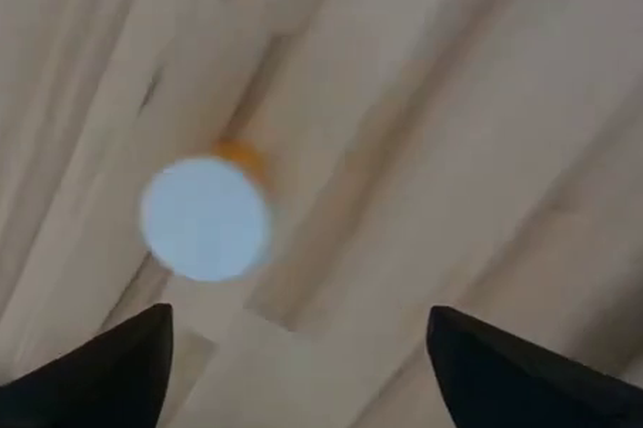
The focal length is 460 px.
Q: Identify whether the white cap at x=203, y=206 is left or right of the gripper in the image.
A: Left
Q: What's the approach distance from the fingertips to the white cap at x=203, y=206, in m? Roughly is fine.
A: 0.06 meters
